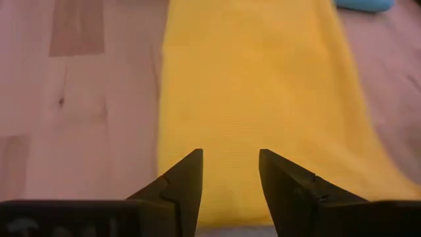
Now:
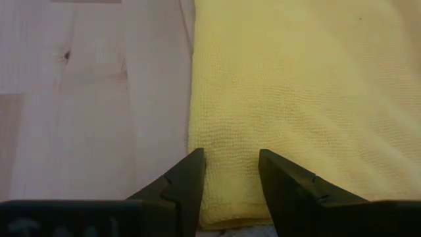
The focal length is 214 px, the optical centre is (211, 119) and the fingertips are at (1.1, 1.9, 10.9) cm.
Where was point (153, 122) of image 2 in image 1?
[126, 152]
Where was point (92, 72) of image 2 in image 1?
[80, 113]
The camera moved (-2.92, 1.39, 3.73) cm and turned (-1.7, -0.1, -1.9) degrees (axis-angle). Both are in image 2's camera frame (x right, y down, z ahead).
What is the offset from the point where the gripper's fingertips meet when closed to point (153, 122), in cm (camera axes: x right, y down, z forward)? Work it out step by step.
Same point in image 1: (126, 152)
Lens distortion: small
With the camera's turn undone = (126, 152) rotated by (1.7, 0.1, 1.9) degrees = (126, 143)
Parallax in x = 126 − 153 = -27 px
Pixels from centre = 126 − 211 = -85 px
Depth = (focal length × move right − pixels from centre × move ahead) / parallax = (214 × (-2.92) − (-85) × 3.73) / (-27) = (-624.88 − (-317.05)) / (-27) = -307.83 / (-27) = 11.4 cm
Right of the camera = (x − centre x) × depth / focal length = (153 − 211) × 11.4 / 214 = -3.1 cm
Down from the camera = (y − centre y) × depth / focal length = (122 − 119) × 11.4 / 214 = 0.2 cm
Offset = (right, down, depth) − fingertips = (-3.1, 0.2, 11.4) − (1.1, 1.9, 10.9) = (-4.2, -1.7, 0.5) cm
Between the fingers? maybe
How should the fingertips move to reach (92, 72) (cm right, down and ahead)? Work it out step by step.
Same point in image 1: (80, 113)
Lens distortion: small
With the camera's turn undone = (80, 113) rotated by (1.7, 0.1, 1.9) degrees = (81, 102)
Parallax in y = 102 − 72 = 30 px
Pixels from centre = 102 − 119 = -17 px
Depth = (focal length × move down − pixels from centre × move ahead) / parallax = (214 × 1.39 − (-17) × 3.73) / 30 = (297.46 − (-63.41)) / 30 = 360.87 / 30 = 12.0 cm
Right of the camera = (x − centre x) × depth / focal length = (92 − 211) × 12.0 / 214 = -6.7 cm
Down from the camera = (y − centre y) × depth / focal length = (72 − 119) × 12.0 / 214 = -2.6 cm
Offset = (right, down, depth) − fingertips = (-6.7, -2.6, 12.0) − (1.1, 1.9, 10.9) = (-7.8, -4.5, 1.1) cm
Between the fingers? no
